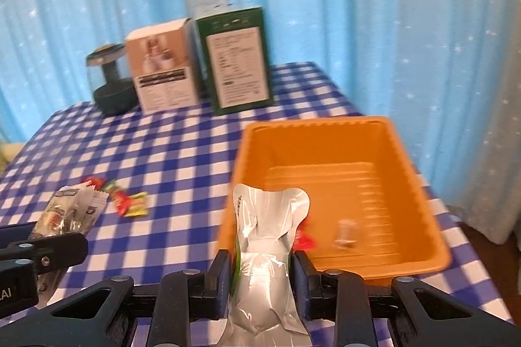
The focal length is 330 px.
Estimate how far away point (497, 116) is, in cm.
91.3
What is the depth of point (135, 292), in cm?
8.5
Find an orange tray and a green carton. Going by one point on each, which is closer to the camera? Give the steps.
Orange tray: at (352, 166), depth ≈ 47.0 cm
Green carton: at (229, 27), depth ≈ 54.5 cm
Comparison: 47.0 < 54.5
Answer: orange tray
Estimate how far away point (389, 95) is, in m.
0.925
